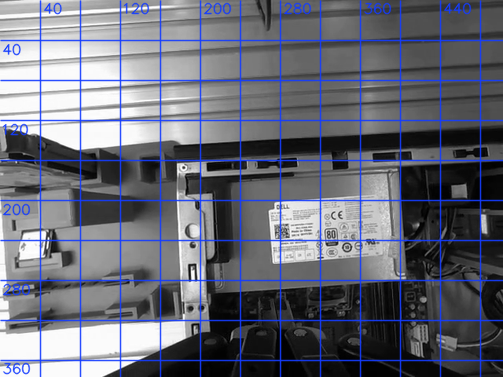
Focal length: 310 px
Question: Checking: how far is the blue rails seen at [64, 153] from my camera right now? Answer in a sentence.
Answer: The blue rails seen at [64, 153] appear at a camera distance of 27.7 cm.

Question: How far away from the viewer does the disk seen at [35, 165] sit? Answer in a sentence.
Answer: The distance from the camera to the disk seen at [35, 165] is 24.6 cm.

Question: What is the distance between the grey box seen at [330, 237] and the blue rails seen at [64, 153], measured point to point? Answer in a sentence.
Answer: Between the grey box seen at [330, 237] and the blue rails seen at [64, 153], the distance is 24.1 cm.

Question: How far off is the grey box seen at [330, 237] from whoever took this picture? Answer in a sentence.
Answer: The depth at the grey box seen at [330, 237] is 21.6 cm.

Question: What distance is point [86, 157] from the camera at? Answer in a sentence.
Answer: Relative to the camera, point [86, 157] sits at a depth of 31.5 cm.

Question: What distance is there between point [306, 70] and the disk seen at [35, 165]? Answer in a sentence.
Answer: The distance separating point [306, 70] and the disk seen at [35, 165] is roughly 30.5 cm.

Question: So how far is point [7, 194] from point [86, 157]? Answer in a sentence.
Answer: The real-world distance between point [7, 194] and point [86, 157] is approximately 11.7 cm.

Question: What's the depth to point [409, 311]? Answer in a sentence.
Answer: From the look of it, point [409, 311] is 34.9 cm from the camera.

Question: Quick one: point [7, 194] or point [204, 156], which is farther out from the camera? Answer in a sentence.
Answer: Between point [7, 194] and point [204, 156], the one that lies farther from the camera is point [7, 194].

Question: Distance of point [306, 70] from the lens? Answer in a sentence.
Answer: Relative to the camera, point [306, 70] sits at a depth of 38.3 cm.

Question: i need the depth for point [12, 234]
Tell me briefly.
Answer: Point [12, 234] is at a depth of 36.3 cm.

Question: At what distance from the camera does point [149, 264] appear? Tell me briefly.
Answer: In camera coordinates, point [149, 264] has a depth of 36.4 cm.

